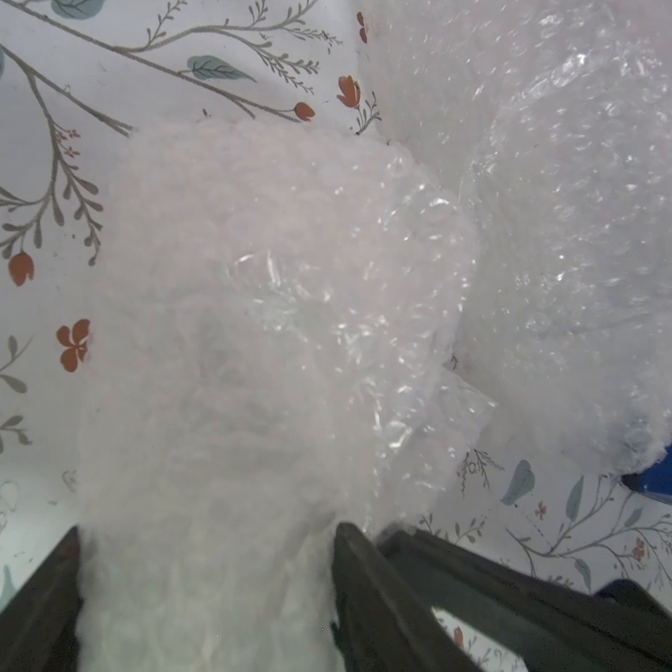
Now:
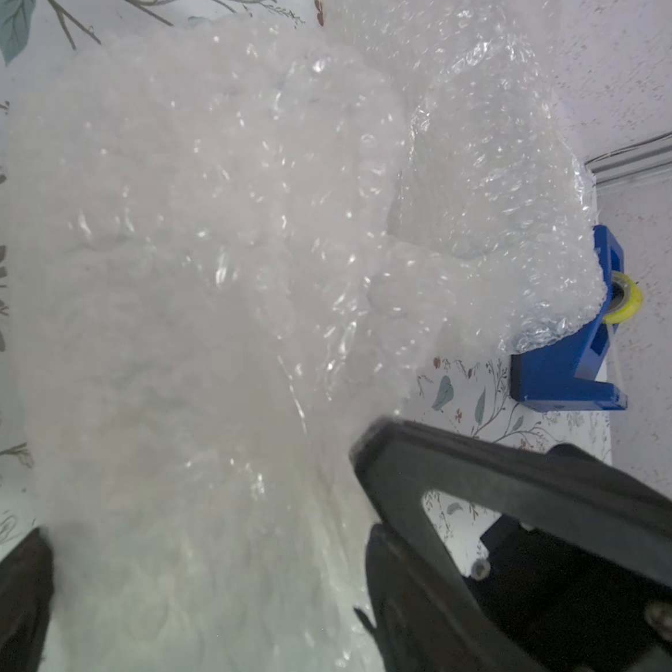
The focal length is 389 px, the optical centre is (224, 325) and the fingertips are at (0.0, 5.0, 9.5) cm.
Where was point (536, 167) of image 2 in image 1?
[657, 222]
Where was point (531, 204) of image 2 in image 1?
[647, 273]
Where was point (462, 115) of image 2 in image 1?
[544, 153]
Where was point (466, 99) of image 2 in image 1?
[550, 132]
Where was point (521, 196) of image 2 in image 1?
[631, 262]
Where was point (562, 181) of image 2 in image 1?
out of view
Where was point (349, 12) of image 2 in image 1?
[393, 28]
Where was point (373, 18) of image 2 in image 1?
[423, 33]
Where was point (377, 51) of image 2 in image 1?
[427, 75]
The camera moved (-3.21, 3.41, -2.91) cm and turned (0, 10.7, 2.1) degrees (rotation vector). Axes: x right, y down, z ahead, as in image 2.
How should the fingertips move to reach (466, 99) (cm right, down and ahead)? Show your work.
In image 1: (550, 132)
Lens distortion: small, but non-square pixels can throw off triangulation
Estimated depth ≈ 19.0 cm
Right of the camera ≈ 12.0 cm
Down from the camera ≈ -10.4 cm
From the fingertips = (right, down, depth) - fingertips = (12.0, -10.4, 19.0) - (0.0, 5.0, 9.5) = (12.0, -15.4, 9.5) cm
Would the fingertips close on that exact spot? no
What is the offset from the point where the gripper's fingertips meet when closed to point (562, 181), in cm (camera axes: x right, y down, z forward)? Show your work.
In image 1: out of view, so can't triangulate
Estimated depth ≈ 18.8 cm
Right of the camera ≈ 16.6 cm
Down from the camera ≈ -6.6 cm
From the fingertips = (right, down, depth) - fingertips = (16.6, -6.6, 18.8) - (0.0, 5.0, 9.5) = (16.6, -11.6, 9.3) cm
Would the fingertips close on that exact spot? no
